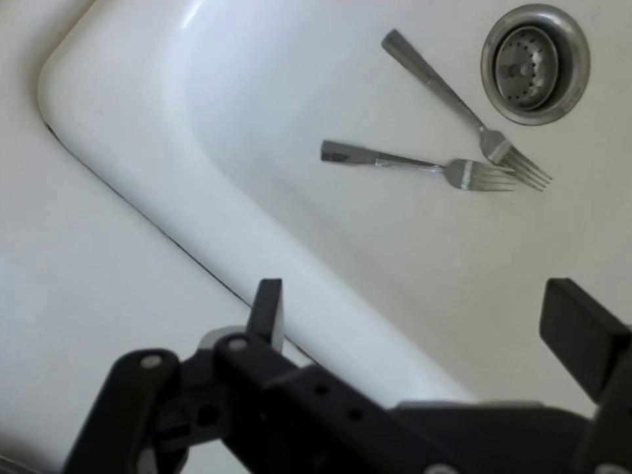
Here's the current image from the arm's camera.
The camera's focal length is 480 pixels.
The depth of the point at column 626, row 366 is 9.7 centimetres.
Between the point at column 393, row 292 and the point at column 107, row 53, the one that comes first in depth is the point at column 107, row 53.
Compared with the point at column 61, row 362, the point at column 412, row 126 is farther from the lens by 18.7 centimetres.
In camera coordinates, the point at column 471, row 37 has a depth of 45.5 centimetres.
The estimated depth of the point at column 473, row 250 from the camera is 47.1 centimetres.
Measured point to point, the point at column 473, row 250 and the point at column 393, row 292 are 8.9 centimetres apart.
